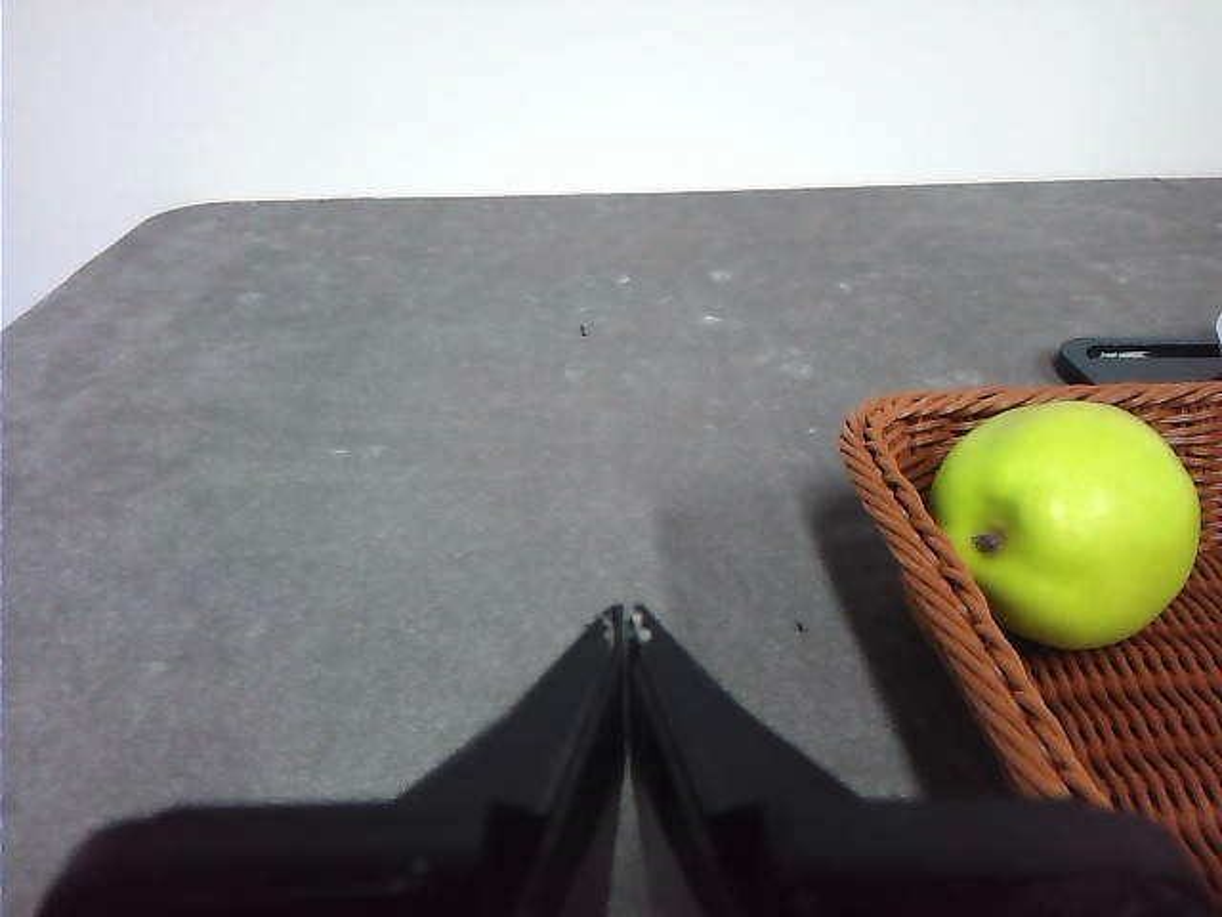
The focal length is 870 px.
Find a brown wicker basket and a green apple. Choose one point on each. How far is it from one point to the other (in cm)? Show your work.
Brown wicker basket: at (1117, 725), depth: about 25.0 cm
Green apple: at (1062, 501), depth: about 23.7 cm
Gap across the image: about 6.9 cm
Depth gap = 25.0 - 23.7 = 1.3 cm
Distance = sqrt(gap across the image^2 + depth gap^2) = sqrt(6.9^2 + 1.3^2) = 7.0 cm
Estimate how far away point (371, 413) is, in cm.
43.5
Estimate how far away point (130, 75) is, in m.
0.676
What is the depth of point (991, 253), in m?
0.618
